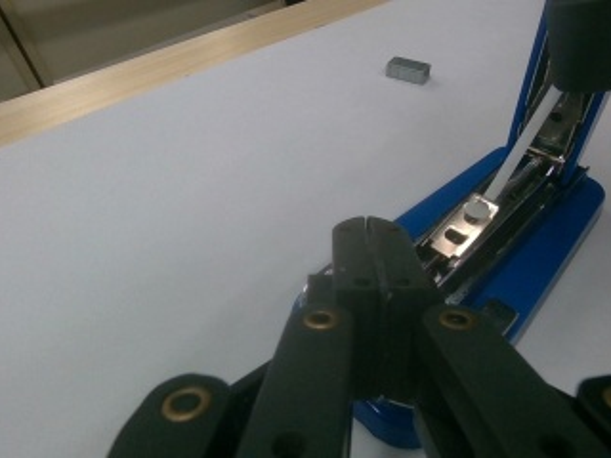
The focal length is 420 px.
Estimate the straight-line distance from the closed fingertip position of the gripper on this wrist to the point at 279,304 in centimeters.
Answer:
4.2

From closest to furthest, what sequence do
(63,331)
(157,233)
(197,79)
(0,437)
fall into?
(0,437) < (63,331) < (157,233) < (197,79)

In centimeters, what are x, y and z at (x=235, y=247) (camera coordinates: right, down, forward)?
(-2.7, 0.7, 16.1)

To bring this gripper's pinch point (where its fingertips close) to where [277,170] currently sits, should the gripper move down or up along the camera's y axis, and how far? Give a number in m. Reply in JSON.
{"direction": "up", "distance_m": 0.034}

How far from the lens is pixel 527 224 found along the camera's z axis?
136 mm

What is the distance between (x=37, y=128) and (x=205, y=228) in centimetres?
17.2

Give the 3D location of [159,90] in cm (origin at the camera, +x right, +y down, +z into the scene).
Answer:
(-8.6, -8.2, 24.9)

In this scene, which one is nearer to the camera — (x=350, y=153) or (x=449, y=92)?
(x=350, y=153)

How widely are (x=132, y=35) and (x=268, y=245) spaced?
1.35 m

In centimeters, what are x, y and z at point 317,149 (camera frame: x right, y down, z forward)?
(0.6, -3.8, 20.1)

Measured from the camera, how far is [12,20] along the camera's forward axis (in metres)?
1.06

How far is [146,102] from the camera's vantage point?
24.0 cm

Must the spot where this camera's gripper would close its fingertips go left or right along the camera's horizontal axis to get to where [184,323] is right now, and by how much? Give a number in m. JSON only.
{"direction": "left", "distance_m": 0.055}

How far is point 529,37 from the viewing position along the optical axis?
28.3 centimetres

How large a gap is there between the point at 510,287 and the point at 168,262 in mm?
120

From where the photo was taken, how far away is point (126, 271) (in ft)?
0.51

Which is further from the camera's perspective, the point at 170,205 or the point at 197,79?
the point at 197,79

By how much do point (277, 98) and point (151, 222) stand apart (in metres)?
0.11

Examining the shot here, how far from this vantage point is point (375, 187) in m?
0.18

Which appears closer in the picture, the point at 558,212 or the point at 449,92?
the point at 558,212

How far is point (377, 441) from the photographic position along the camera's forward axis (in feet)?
0.35

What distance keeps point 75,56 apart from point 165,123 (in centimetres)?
120.5

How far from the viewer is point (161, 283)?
15.1cm

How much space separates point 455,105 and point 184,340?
183 mm

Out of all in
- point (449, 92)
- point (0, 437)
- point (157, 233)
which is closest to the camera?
point (0, 437)

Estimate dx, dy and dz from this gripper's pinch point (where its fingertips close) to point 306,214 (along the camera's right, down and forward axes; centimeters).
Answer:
(-1.4, -1.3, 5.9)

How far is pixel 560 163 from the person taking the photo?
140mm
